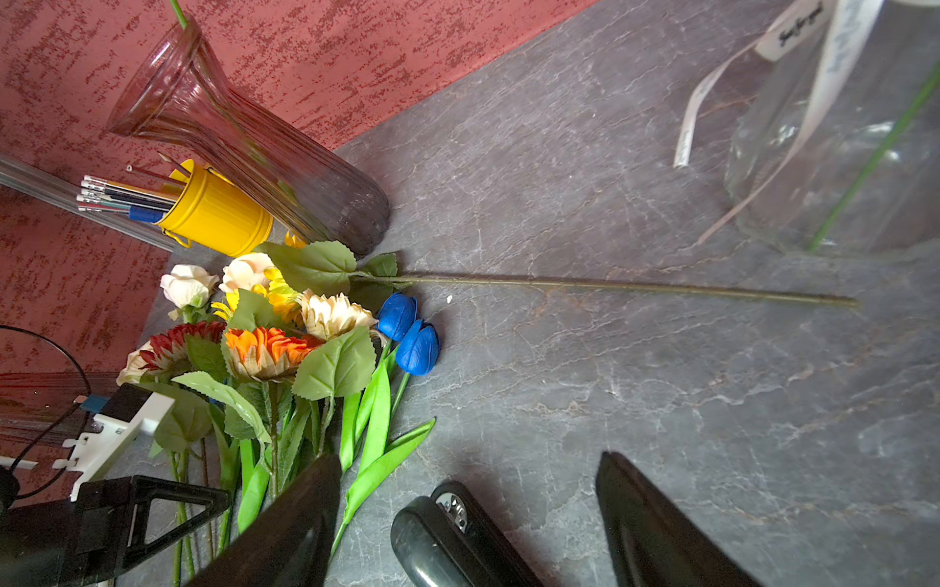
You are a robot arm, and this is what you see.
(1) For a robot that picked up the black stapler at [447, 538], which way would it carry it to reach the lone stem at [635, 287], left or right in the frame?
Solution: right
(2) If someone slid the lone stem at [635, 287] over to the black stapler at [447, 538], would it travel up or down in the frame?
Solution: down
